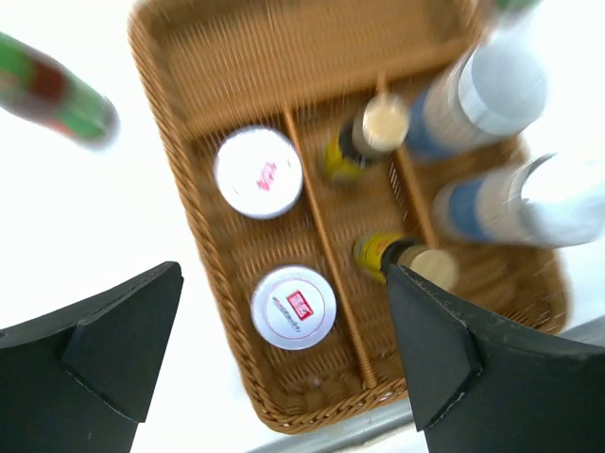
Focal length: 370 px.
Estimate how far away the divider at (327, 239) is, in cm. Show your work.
Real span ≈ 25.2 cm
Endpoints: (287, 106), (372, 388)
Span in pixels = √((372 - 287)² + (388 - 106)²) = 295 px
Distance from the camera = focal length × real span / span in pixels = 370 × 25.2 / 295 = 31.6 cm
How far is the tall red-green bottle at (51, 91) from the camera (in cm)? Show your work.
Real span ≈ 4.5 cm
Endpoints: (35, 121), (64, 67)
Span in pixels = √((64 - 35)² + (121 - 67)²) = 61 px
Distance from the camera = focal length × real span / span in pixels = 370 × 4.5 / 61 = 27.3 cm
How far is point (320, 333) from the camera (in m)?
0.27
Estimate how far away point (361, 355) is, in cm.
31.7
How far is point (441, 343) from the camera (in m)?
0.09
